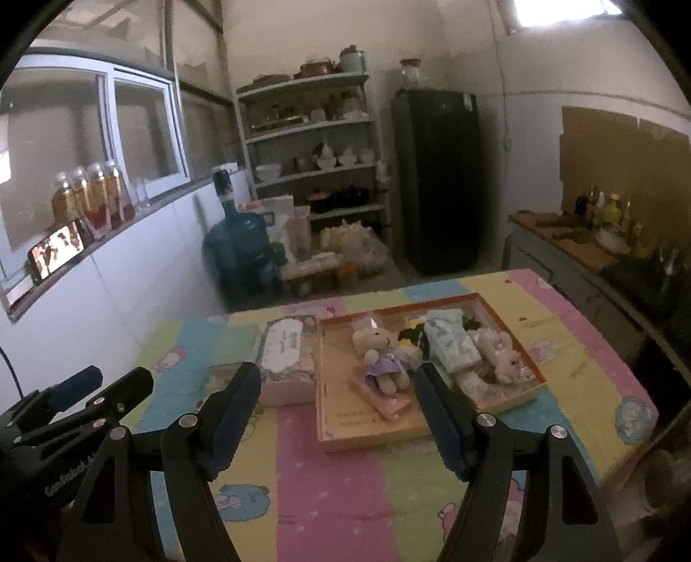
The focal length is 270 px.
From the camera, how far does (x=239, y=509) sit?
0.217m

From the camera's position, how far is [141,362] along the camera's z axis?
18.06 inches

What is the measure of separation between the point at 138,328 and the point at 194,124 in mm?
1412

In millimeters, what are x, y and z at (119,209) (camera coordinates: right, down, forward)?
(-549, -215, 468)

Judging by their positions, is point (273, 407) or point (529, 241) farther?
point (529, 241)

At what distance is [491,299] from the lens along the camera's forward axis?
0.468 meters

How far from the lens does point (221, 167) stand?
1267 millimetres

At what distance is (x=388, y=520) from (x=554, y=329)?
406 mm

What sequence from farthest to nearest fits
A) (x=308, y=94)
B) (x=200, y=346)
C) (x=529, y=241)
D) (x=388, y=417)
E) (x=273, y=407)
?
(x=308, y=94) → (x=529, y=241) → (x=200, y=346) → (x=273, y=407) → (x=388, y=417)

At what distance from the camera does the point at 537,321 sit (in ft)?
1.269

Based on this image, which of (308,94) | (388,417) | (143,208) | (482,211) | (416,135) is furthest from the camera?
(482,211)

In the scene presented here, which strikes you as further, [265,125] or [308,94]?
[308,94]

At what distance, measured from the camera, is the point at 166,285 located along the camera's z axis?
2.241 feet

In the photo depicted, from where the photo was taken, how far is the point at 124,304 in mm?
479

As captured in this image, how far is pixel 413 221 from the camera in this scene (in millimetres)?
1973

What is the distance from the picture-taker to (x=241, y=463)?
0.271 metres

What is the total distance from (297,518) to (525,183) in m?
2.051

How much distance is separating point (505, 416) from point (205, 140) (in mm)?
1996

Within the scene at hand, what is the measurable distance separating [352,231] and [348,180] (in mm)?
1017

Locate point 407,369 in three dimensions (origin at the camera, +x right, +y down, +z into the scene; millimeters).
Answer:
(89, 96, 334)

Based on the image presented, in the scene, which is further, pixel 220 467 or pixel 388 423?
pixel 388 423

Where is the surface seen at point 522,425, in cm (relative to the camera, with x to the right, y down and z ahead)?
(22.6, 16.0, 24.5)

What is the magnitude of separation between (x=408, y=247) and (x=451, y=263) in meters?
0.405
